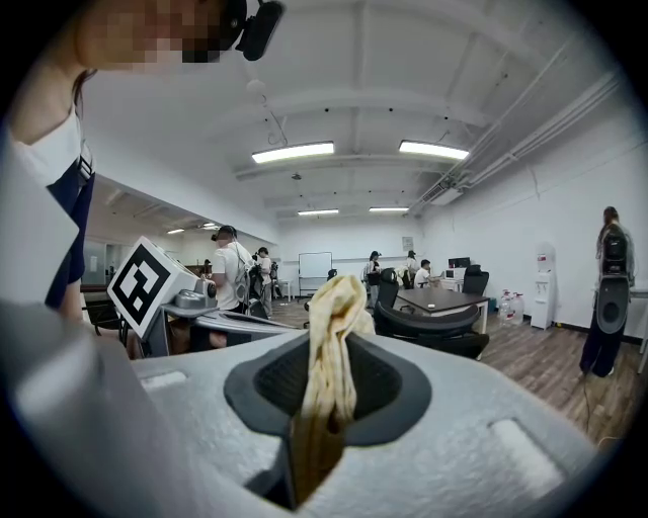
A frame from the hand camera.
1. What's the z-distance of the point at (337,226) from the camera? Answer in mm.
6021 mm
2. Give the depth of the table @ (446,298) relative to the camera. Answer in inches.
61.1 in
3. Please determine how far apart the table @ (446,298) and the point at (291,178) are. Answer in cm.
432.5 cm
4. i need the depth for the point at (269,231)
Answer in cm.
549.6 cm
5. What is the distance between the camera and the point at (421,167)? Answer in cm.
318.7 cm
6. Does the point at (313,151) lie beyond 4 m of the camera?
No
